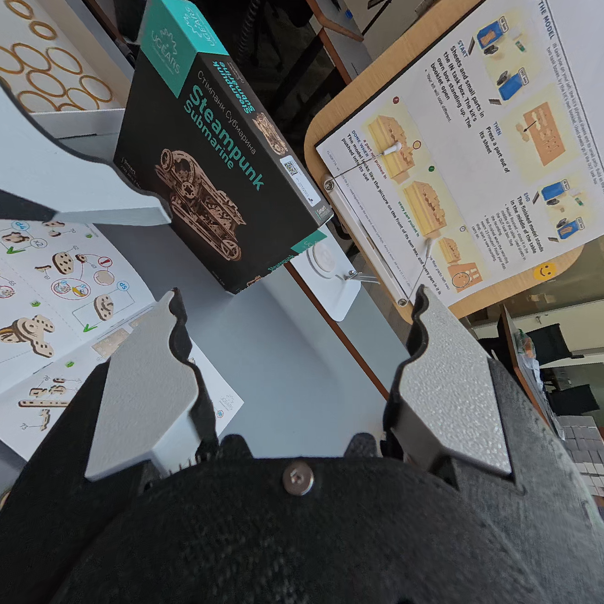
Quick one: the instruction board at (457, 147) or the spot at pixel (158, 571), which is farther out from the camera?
I think the instruction board at (457, 147).
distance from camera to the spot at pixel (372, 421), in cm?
It's 45.9 centimeters away.
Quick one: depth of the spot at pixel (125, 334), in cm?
The camera is 23.7 centimeters from the spot at pixel (125, 334).
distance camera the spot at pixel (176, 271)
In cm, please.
Somewhere near 29.4 centimeters.
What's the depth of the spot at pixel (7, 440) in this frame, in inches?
Roughly 6.7 inches.
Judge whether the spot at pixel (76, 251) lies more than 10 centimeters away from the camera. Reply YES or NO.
YES
